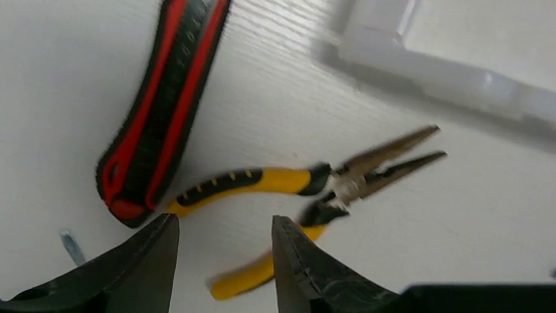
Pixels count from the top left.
* **gripper lateral delta to the yellow-and-black pliers at (362, 175) (cm; use signs: + is right):** +7.8
* **lateral gap from the jaws to the red-and-black plastic-handled cutter at (137, 168) (cm; use signs: + is right):** -4.9
* **the yellow-and-black pliers at (362, 175) offset from the jaw tips along pointing direction (cm):** 6.7
